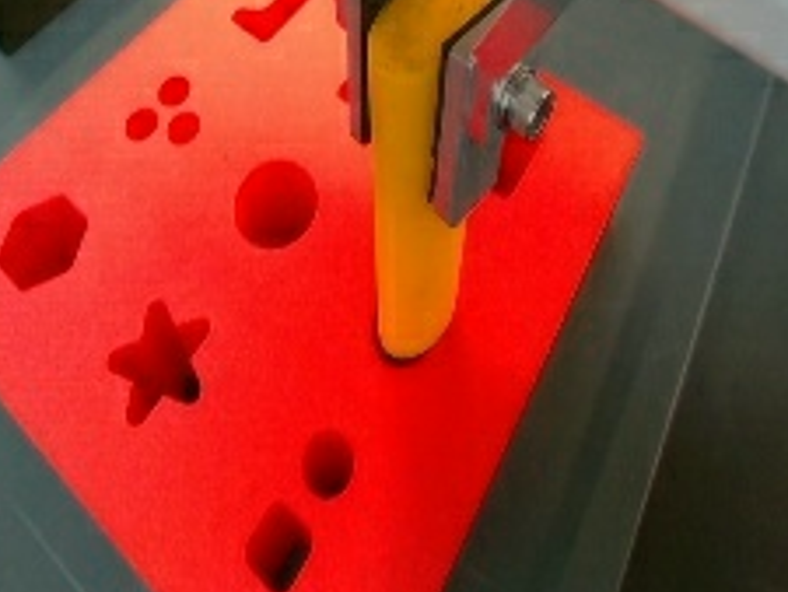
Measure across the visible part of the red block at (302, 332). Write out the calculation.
Real size ≈ 23.0 cm
Edge pixels: (5, 162), (504, 448)
Size in pixels = √((504 - 5)² + (448 - 162)²) = 575 px
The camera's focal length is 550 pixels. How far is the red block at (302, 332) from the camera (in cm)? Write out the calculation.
Distance from the camera = focal length · real size / size in pixels = 550 · 23.0 / 575 = 22.0 cm
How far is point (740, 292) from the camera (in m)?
0.249
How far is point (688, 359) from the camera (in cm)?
25.7
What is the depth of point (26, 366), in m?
0.200
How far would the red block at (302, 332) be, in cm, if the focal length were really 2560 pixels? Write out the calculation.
Distance from the camera = focal length · real size / size in pixels = 2560 · 23.0 / 575 = 102.4 cm
